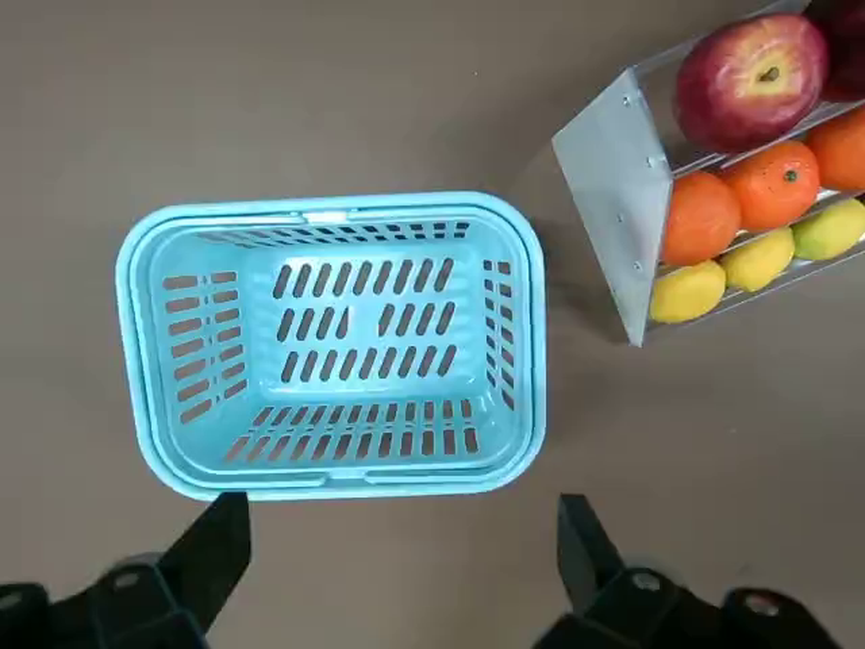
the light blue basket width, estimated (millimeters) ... 320
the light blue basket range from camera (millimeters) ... 581
